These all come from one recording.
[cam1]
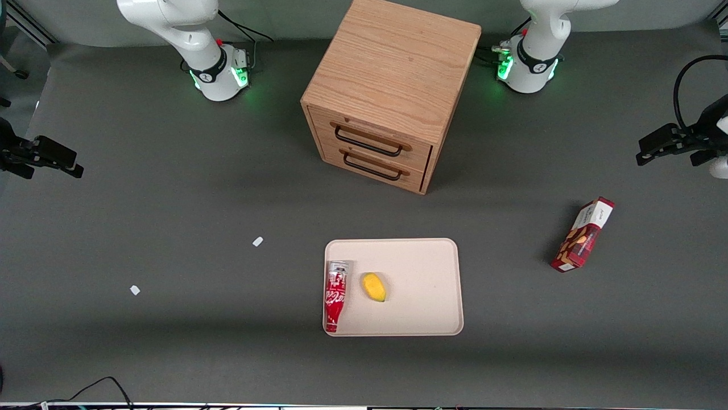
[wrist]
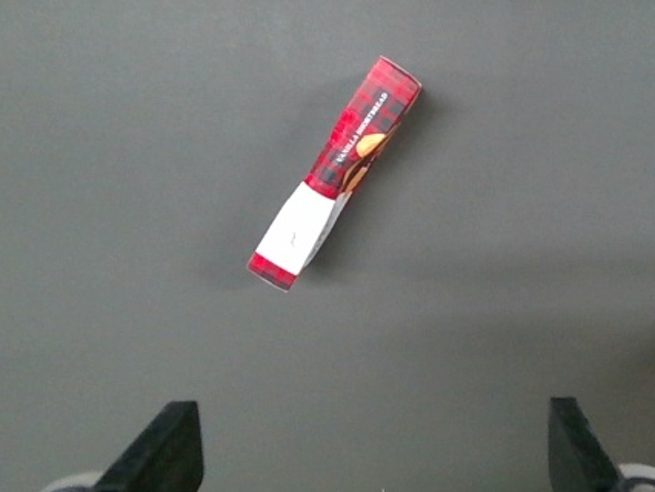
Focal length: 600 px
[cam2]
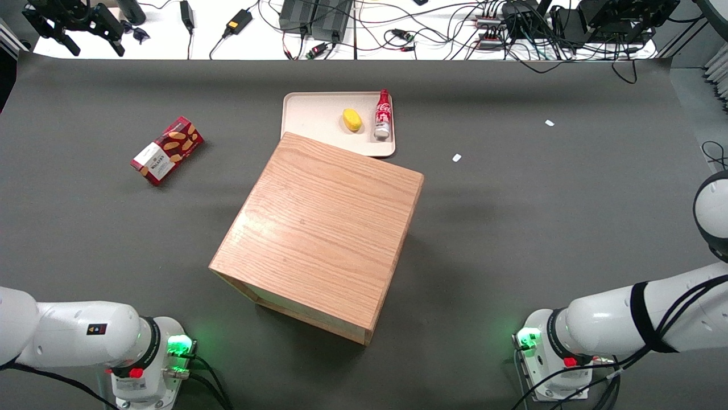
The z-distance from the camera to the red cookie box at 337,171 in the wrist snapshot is 494 millimeters.
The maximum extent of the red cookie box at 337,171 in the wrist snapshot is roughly 215 millimeters.
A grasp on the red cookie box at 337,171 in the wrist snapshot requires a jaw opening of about 41 millimeters.
